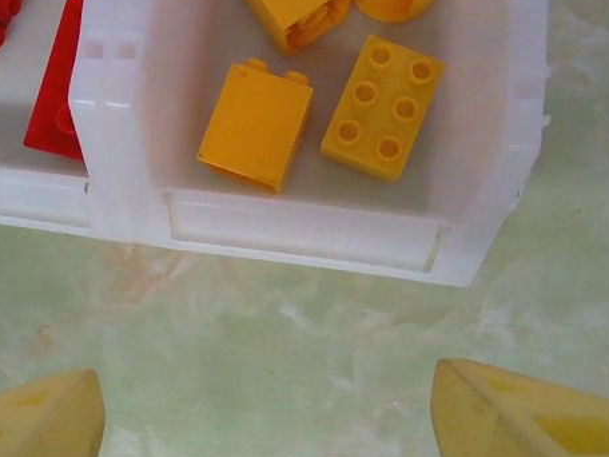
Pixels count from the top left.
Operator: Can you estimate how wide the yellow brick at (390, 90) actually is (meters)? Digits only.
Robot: 0.032
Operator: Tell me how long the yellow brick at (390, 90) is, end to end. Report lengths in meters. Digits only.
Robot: 0.050
